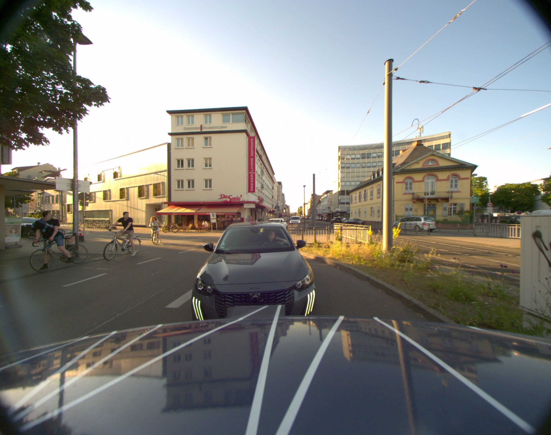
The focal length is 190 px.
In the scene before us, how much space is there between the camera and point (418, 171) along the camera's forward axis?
98.9ft

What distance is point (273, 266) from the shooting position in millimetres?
2943

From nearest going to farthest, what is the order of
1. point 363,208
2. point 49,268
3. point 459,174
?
point 49,268
point 459,174
point 363,208

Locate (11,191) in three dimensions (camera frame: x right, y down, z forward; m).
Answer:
(-14.40, -1.51, 10.50)

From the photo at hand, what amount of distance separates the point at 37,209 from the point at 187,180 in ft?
194

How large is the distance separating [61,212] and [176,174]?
40528mm

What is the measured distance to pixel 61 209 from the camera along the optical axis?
146ft

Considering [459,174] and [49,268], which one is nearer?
[49,268]

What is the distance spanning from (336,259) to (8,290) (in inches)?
356

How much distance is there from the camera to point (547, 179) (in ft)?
168

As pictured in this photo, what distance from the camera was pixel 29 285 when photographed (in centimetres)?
516

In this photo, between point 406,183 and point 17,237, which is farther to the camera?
point 406,183

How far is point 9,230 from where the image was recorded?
947 cm

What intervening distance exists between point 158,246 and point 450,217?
3765 cm

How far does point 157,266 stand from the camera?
22.5 feet

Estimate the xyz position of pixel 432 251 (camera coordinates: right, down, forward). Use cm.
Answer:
(730, 148, 907)

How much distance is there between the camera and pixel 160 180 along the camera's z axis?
27.1 metres

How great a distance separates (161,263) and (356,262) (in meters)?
7.06

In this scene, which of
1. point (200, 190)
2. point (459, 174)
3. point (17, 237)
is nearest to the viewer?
point (17, 237)

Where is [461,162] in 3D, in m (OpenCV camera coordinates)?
(26.97, -8.34, 28.20)

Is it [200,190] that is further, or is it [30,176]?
[30,176]

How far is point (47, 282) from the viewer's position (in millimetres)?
5381

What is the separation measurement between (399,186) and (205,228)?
30.4 meters
